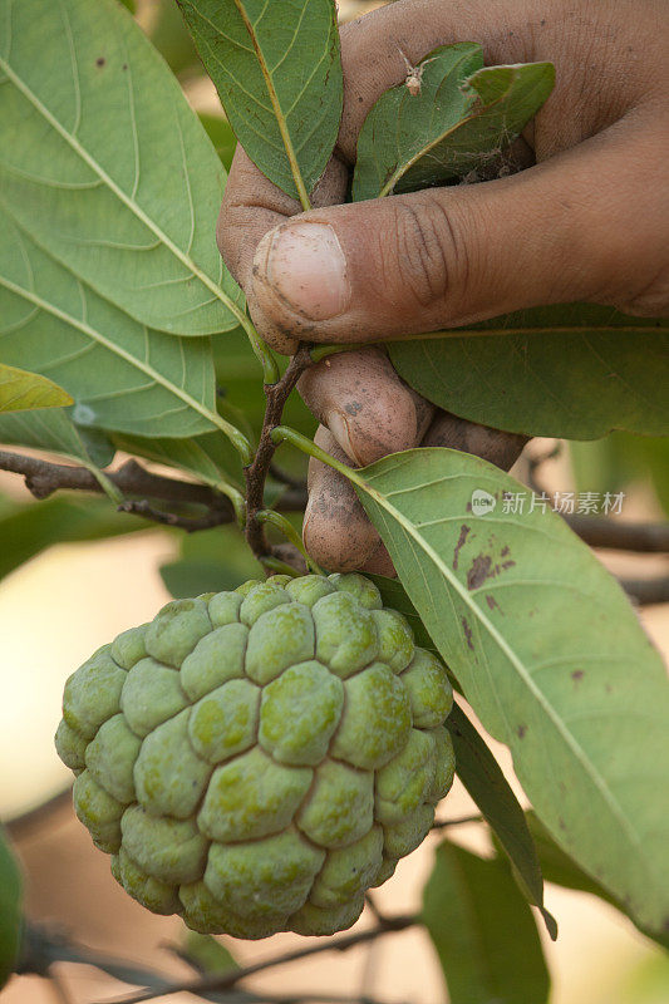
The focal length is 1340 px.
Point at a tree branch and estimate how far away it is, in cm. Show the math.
Position in the image: (270, 448)
Opposite edges: (252, 551), (300, 343)
Span in pixels = √((300 − 252)² + (551 − 343)²) = 213 px
Real span ≈ 4.4 cm
Depth = focal length × real span ÷ span in pixels = 1340 × 4.4 ÷ 213 = 27.7 cm
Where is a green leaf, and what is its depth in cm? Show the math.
Position in the image: (498, 808)
Opposite edges: (453, 705), (556, 936)
Span in pixels = √((556 − 453)² + (936 − 705)²) = 253 px
Real span ≈ 5.0 cm
Depth = focal length × real span ÷ span in pixels = 1340 × 5.0 ÷ 253 = 26.5 cm
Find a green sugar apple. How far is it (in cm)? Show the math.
Position in the image: (259, 752)
Opposite edges: (78, 812), (451, 692)
Span in pixels = √((451 − 78)² + (812 − 692)²) = 392 px
Real span ≈ 7.0 cm
Depth = focal length × real span ÷ span in pixels = 1340 × 7.0 ÷ 392 = 23.9 cm
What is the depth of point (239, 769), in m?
0.231
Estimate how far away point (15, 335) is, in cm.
30.9
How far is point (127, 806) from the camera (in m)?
0.245
